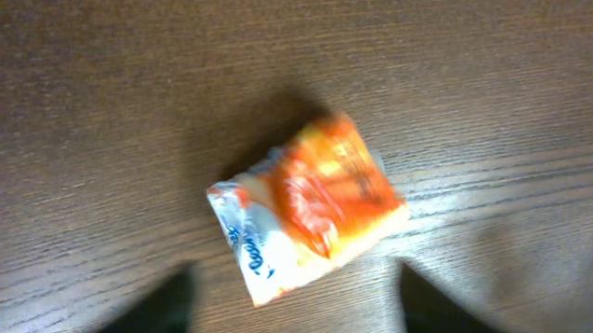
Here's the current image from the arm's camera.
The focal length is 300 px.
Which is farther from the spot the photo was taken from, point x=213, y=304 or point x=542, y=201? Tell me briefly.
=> I'd go with point x=542, y=201.
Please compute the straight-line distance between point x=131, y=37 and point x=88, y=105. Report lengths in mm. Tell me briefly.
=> It comes to 34 mm.
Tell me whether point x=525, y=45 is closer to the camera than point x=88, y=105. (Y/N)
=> N.
